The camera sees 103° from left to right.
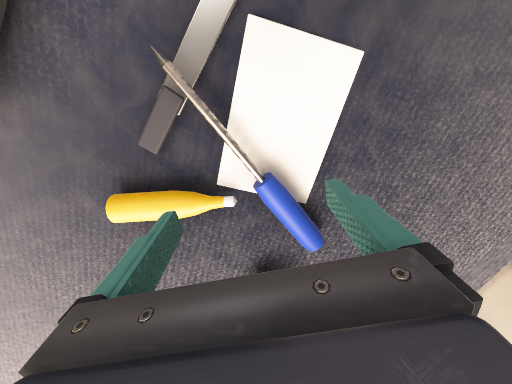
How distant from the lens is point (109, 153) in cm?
29.8

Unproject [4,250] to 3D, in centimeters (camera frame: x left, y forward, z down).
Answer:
(44.5, 36.0, 10.3)

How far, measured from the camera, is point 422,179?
1.088 ft

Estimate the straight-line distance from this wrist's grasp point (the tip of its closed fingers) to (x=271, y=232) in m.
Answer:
0.222

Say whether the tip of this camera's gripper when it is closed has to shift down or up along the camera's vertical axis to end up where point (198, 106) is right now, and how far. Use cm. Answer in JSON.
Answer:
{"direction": "up", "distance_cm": 11.4}

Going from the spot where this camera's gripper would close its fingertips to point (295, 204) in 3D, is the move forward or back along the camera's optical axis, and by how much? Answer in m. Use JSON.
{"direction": "forward", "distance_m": 0.153}

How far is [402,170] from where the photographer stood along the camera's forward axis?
0.324 metres

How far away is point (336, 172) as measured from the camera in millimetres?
322

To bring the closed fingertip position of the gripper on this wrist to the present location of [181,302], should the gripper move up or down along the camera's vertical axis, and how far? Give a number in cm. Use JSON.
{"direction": "down", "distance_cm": 2.1}

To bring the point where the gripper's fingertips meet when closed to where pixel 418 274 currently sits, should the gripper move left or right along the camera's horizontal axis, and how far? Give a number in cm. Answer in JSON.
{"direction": "right", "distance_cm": 4.6}

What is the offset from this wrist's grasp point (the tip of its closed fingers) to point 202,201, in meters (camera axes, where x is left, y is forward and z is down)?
(0.075, 0.147, 0.003)

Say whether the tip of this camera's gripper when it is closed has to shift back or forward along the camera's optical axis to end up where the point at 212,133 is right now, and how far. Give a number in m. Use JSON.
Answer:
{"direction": "forward", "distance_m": 0.139}

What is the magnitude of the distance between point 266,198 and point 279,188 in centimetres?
2.3

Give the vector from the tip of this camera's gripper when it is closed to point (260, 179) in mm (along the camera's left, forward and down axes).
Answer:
(-10, 137, -29)

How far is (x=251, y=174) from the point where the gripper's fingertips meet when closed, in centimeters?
16.7

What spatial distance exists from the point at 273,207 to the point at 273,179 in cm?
4.2

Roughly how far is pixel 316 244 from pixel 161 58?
325 millimetres

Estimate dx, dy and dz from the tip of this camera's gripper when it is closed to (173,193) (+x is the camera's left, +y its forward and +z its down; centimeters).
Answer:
(11.7, 14.6, -0.9)

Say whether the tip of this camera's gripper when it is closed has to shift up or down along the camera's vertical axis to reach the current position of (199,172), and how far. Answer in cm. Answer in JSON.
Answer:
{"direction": "up", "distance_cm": 4.1}

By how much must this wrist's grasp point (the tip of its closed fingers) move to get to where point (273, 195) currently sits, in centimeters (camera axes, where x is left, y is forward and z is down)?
(-2.8, 13.5, -0.6)
